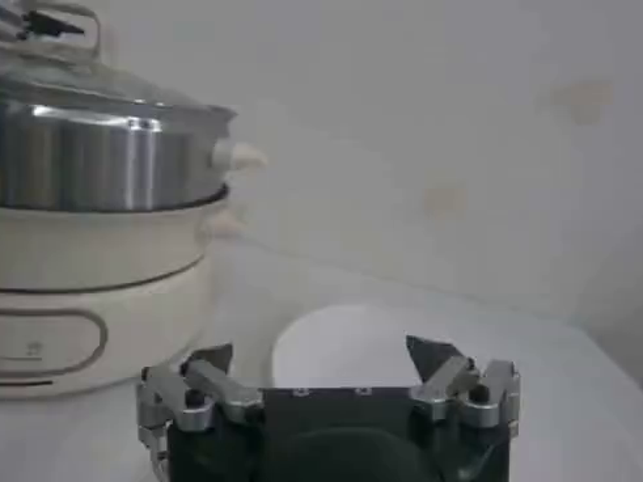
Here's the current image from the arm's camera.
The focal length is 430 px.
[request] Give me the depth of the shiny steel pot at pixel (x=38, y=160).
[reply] 9.5 in
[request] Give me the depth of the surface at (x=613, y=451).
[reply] 15.4 in
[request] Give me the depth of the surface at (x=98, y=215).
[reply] 10.5 in
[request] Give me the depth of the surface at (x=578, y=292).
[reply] 26.5 in
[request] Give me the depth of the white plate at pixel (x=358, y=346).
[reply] 18.3 in
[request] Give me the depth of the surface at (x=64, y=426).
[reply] 11.4 in
